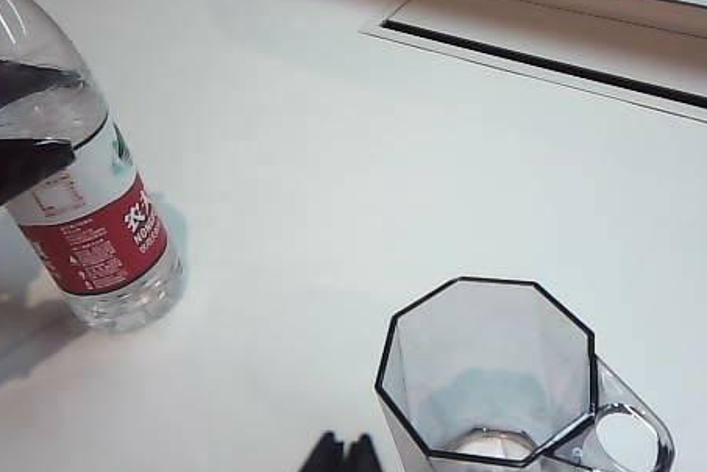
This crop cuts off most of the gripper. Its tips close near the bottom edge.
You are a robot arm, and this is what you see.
(1) Teleop check — nudging the hand 10 cm forward, would it still be short of the mug? True or false?
Solution: True.
(2) Give the distance from the end effector fingertips to the bottle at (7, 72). Answer in centimeters.
Solution: 27.7 cm.
(3) How far would the fingers have to move in a straight line to touch the red label in centimeters?
Solution: 30.7 cm.
(4) how much to nudge the hand left or right for the mug
Answer in centimeters.
Solution: 5.5 cm right.
